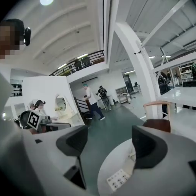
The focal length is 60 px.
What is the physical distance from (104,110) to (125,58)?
11.637 ft

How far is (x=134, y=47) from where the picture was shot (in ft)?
1.98

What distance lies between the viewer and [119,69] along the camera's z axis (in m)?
4.20

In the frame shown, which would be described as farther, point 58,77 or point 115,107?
point 115,107

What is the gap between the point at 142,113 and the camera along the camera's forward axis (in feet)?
6.28

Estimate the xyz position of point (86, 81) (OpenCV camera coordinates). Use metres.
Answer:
(-0.842, -1.278, 4.270)

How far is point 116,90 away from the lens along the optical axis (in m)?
4.36

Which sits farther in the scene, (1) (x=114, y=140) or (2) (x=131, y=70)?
(2) (x=131, y=70)

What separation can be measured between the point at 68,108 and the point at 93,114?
1828 millimetres

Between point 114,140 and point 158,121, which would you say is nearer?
point 158,121

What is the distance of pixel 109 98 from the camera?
4111mm

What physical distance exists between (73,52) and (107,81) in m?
4.72

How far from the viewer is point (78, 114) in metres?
1.91

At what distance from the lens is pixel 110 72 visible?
161.30 inches

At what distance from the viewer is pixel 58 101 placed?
200.2cm

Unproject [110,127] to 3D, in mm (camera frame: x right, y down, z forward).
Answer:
(373, 938, 1626)

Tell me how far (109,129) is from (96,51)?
4.24m

